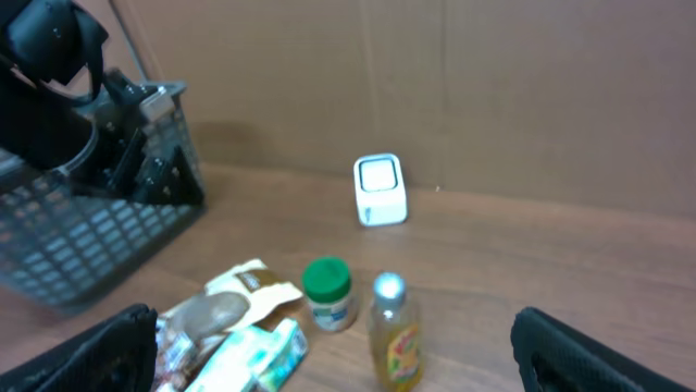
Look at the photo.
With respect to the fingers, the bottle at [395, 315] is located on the right.
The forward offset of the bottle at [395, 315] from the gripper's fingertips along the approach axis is 19.5cm.
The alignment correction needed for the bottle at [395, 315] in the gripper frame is 4.9cm right and 18.2cm down.
